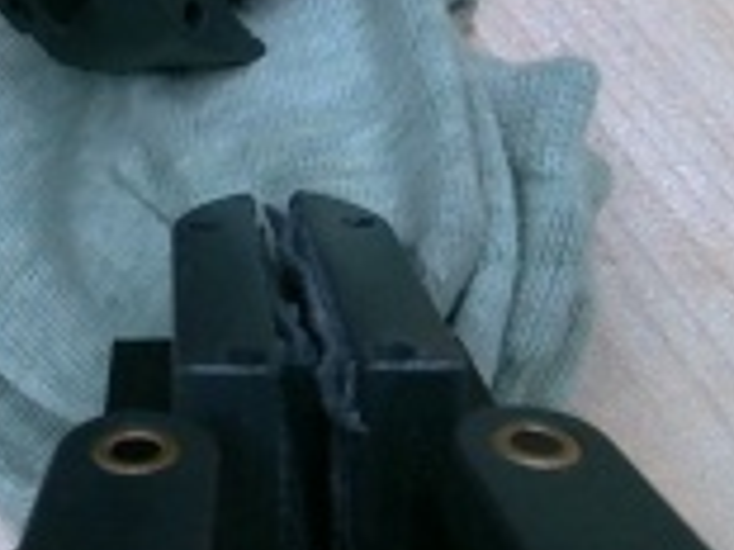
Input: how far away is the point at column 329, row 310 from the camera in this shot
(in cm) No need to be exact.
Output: 7cm.
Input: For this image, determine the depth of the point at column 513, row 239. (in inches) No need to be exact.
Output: Depth: 4in.
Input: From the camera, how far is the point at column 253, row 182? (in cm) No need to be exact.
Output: Maybe 10cm.
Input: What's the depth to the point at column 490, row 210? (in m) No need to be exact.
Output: Roughly 0.10m from the viewpoint.
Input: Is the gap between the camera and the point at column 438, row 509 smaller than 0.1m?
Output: yes
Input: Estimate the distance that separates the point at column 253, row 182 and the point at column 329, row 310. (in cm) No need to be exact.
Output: roughly 3cm
